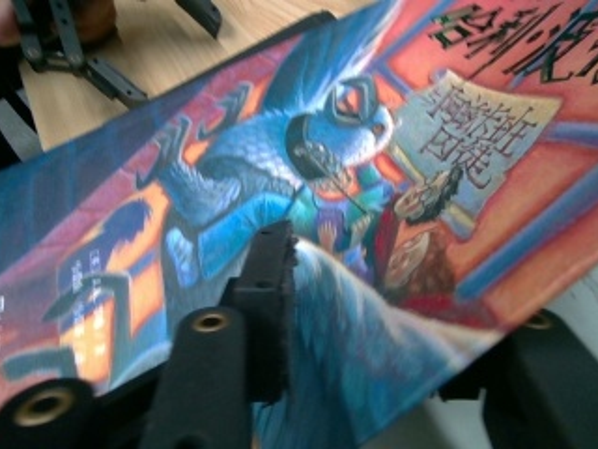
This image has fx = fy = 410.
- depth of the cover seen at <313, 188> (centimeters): 12.3
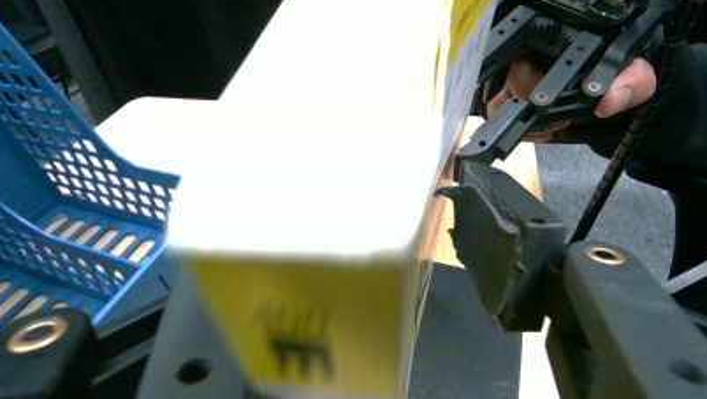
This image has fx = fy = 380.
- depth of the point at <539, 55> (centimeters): 21.4
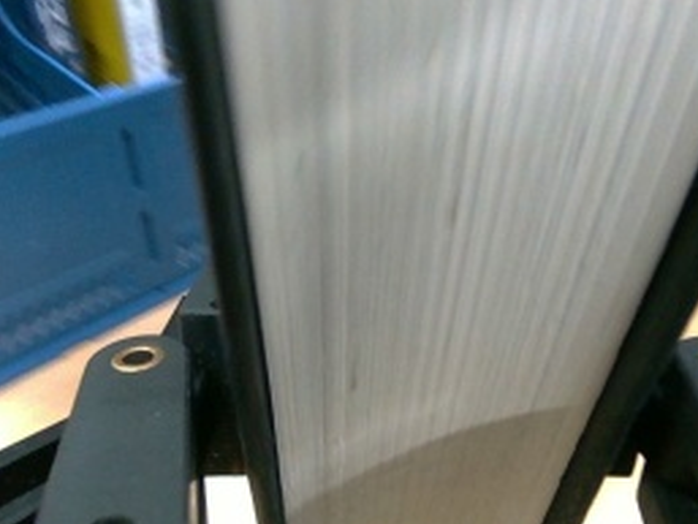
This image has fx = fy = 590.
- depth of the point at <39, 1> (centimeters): 23.7
